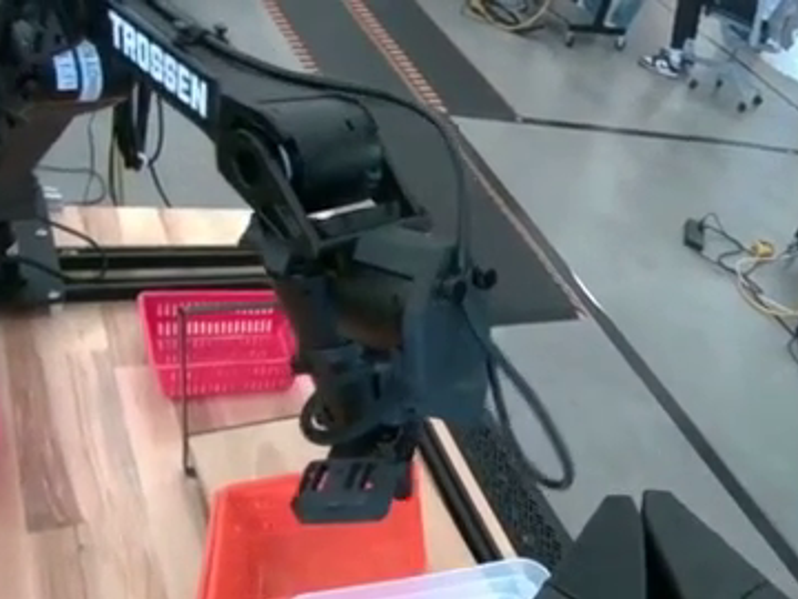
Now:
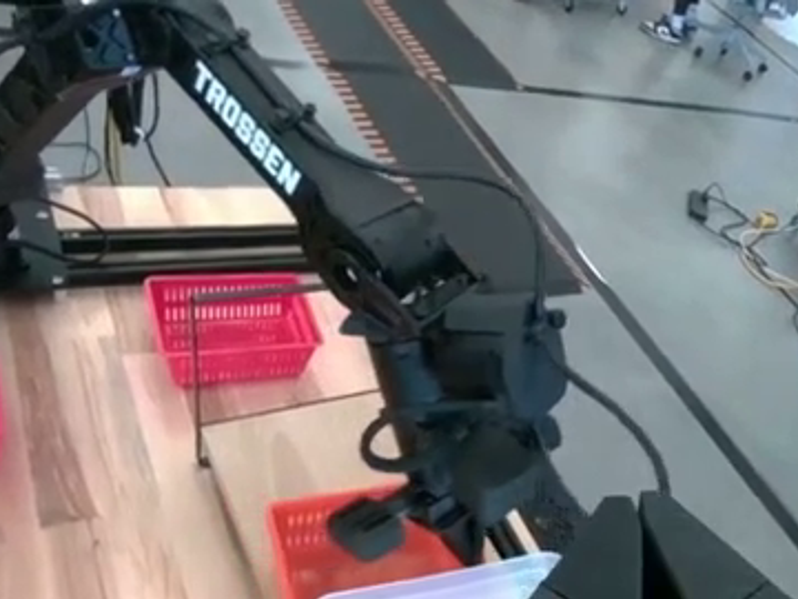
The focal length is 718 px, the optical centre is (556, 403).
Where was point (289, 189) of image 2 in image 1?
moved
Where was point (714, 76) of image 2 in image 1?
[711, 108]
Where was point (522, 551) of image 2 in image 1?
[499, 556]
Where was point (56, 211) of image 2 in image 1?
[55, 230]
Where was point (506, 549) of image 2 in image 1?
[483, 554]
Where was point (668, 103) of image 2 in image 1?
[665, 134]
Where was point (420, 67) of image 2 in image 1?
[421, 98]
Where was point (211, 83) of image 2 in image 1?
moved
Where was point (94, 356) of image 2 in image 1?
[87, 368]
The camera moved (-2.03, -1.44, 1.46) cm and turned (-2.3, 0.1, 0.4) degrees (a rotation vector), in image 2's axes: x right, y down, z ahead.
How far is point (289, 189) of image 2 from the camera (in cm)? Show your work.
Match in image 1: it moved, so can't triangulate
Estimated depth ≈ 44.2 cm
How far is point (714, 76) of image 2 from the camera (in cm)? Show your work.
Match in image 1: (711, 108)
Lens distortion: small
Without the rotation = (711, 108) rotated by (2.3, -0.1, -0.4) degrees = (710, 73)
Disparity in x = 710 - 714 = -4 px, too small to triangulate
Estimated depth ≈ 508.2 cm
